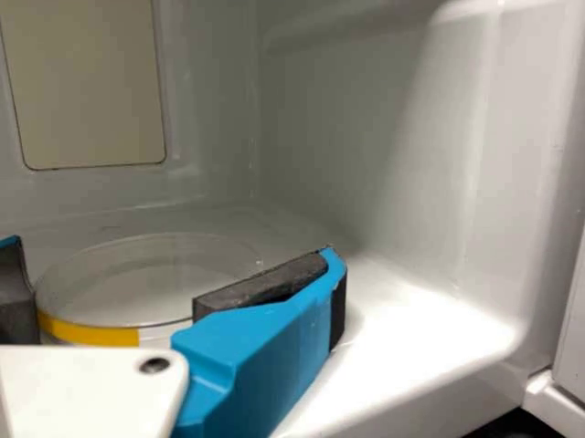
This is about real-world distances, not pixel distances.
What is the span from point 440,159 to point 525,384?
10.5cm

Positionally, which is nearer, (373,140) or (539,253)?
(539,253)

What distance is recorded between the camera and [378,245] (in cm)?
24.1

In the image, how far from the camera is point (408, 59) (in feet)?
0.658

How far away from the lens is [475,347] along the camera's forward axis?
0.167 metres

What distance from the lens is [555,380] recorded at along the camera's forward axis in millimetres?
170

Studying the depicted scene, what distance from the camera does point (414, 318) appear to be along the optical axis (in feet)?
0.608

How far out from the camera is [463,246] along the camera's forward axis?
18.7 centimetres

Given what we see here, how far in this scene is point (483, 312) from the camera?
18.1 centimetres

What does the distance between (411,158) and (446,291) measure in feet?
0.222

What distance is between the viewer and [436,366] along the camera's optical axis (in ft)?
0.514

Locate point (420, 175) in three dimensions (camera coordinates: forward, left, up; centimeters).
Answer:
(20.6, -6.6, 2.0)

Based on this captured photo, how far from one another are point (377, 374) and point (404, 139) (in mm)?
117

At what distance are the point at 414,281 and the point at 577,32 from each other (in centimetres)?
12.9

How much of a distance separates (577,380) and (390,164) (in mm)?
125

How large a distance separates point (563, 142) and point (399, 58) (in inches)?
3.58

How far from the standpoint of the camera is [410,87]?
20.2 cm

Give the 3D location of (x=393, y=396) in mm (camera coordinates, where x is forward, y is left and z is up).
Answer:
(143, -36, -63)

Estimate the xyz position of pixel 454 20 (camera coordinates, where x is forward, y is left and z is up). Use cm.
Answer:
(17.4, -7.0, 8.2)

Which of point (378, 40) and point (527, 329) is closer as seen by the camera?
point (527, 329)
